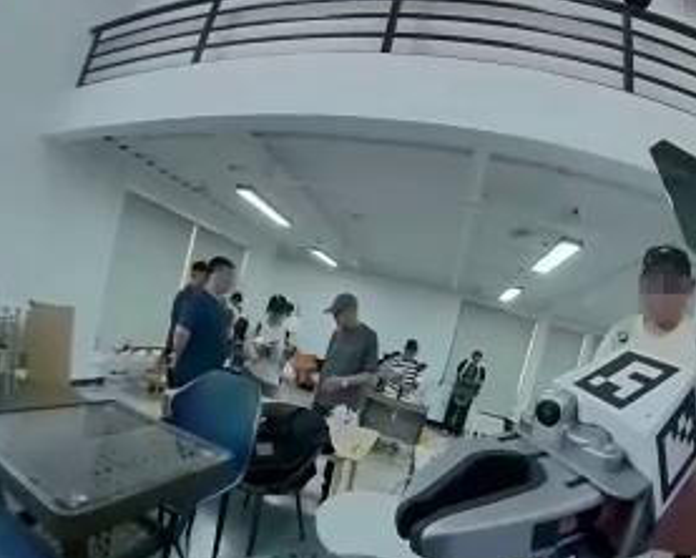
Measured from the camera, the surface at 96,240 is 410.3 cm away.
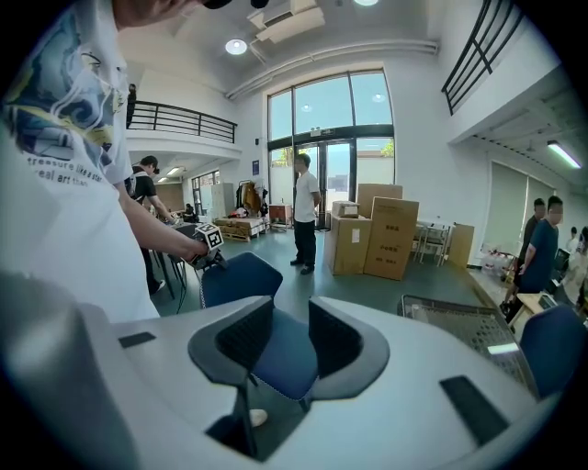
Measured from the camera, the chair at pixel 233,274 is 61.3 cm away.
